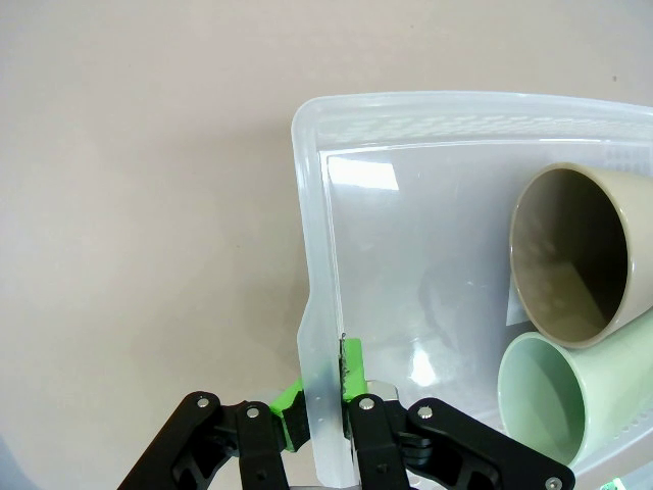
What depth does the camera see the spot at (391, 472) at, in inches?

3.1

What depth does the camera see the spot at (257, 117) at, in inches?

8.1

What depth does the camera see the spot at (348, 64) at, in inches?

7.7

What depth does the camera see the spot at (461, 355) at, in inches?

8.2

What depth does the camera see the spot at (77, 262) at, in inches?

9.3

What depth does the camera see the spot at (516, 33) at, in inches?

7.3

